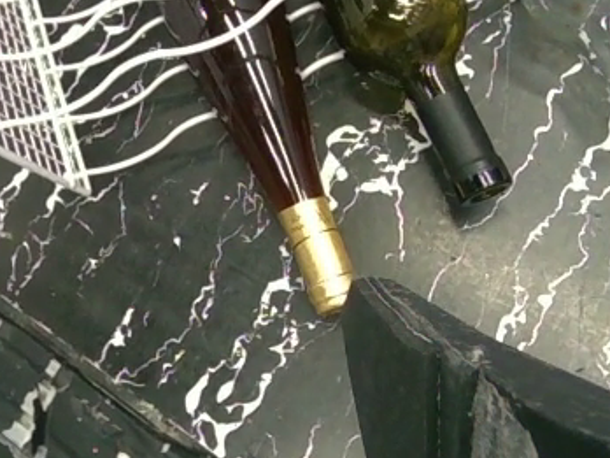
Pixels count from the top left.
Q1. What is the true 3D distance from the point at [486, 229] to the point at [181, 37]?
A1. 21.0 centimeters.

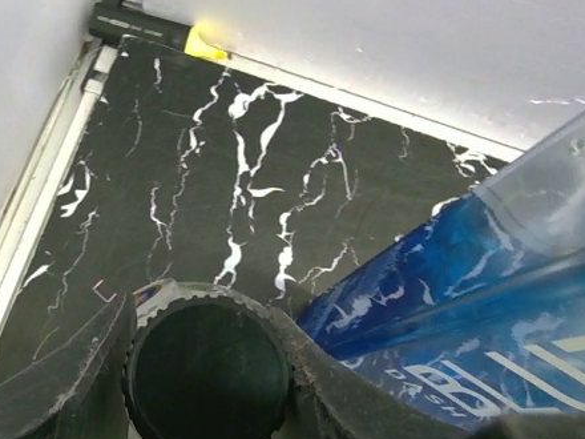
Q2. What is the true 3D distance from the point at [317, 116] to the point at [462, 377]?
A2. 27.0 centimeters.

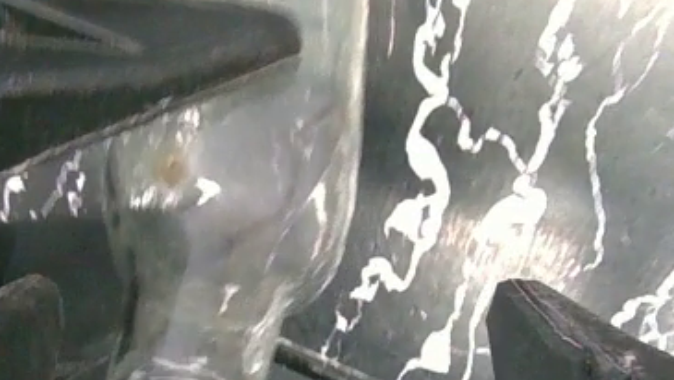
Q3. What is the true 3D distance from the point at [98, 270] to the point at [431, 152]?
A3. 19.0 centimeters.

